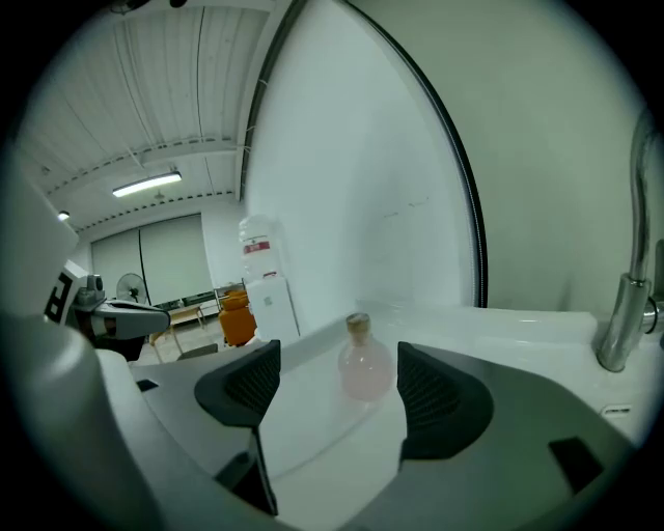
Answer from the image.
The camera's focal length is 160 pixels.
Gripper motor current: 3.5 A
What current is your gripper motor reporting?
My gripper motor is reporting a current of 3.5 A.
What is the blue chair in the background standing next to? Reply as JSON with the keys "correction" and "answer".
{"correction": "The chair is orange, not blue.", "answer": "a white water dispenser"}
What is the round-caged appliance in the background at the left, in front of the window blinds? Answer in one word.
Fan
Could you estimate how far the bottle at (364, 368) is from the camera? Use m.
0.170 metres
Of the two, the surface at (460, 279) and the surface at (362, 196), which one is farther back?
the surface at (362, 196)
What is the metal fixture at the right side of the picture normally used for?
It is normally used to run water into a sink or basin.
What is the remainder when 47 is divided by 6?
The remainder when 47 is divided by 6 is 5.
